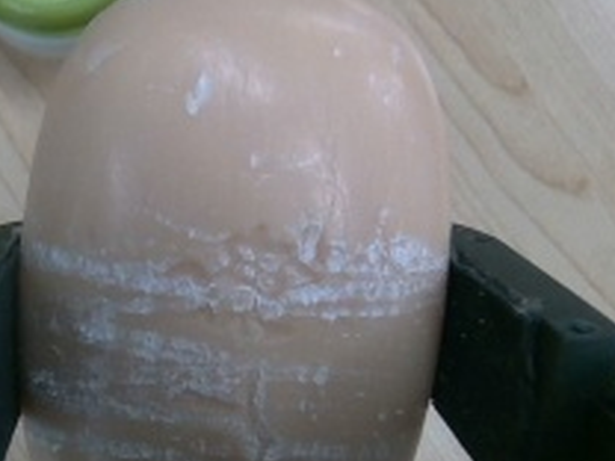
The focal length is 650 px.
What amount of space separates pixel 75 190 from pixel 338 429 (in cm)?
4.4

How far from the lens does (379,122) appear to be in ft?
0.260

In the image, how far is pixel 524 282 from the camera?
8.5cm

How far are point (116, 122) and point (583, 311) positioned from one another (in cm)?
5.8

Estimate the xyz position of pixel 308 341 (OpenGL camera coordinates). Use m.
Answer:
(0.000, -0.013, -0.077)

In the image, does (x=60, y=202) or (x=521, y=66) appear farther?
(x=521, y=66)

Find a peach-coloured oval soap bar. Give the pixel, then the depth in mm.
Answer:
(232, 282), 74 mm

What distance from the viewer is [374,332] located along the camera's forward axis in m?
0.081

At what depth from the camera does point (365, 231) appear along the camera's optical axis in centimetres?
7.8

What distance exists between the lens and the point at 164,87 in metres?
0.073

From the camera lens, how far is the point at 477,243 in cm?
9.6

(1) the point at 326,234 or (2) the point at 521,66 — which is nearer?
(1) the point at 326,234

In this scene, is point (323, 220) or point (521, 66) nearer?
point (323, 220)

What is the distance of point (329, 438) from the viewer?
0.081 m

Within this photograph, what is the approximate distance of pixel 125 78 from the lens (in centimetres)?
7.4

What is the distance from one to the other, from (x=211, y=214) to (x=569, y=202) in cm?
15.1

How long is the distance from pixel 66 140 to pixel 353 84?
35mm

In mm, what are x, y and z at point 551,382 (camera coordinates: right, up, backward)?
(26, -17, -76)
